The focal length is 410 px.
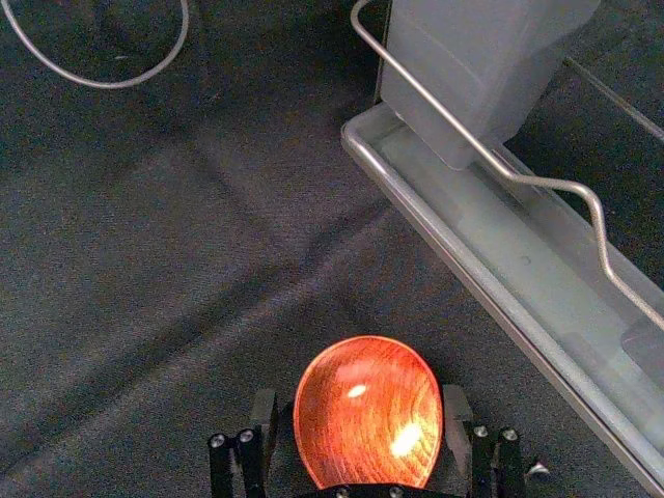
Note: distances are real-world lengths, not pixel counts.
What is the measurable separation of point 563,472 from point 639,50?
0.998 ft

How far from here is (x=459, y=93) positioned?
6.26 inches

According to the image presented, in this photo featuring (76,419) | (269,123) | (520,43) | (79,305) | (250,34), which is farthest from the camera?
(250,34)

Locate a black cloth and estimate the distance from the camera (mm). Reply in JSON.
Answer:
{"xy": [157, 260], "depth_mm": 235}

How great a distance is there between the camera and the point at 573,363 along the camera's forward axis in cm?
19.1

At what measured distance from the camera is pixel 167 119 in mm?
266

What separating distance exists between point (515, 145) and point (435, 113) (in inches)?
4.23

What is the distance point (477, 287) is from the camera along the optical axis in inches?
8.40

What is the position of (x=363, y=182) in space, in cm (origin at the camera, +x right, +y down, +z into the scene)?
(1.9, -4.1, 24.5)

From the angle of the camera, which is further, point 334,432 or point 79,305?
point 79,305

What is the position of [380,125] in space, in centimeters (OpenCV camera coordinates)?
(2.9, -7.4, 24.2)

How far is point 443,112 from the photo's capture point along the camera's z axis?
168 millimetres

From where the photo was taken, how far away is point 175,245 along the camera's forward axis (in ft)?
0.779

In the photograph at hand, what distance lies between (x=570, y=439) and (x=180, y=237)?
23.0 cm

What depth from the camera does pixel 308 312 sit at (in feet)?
0.723

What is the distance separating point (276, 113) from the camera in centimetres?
26.5

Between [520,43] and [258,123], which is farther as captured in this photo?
[258,123]

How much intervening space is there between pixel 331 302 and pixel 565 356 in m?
0.117
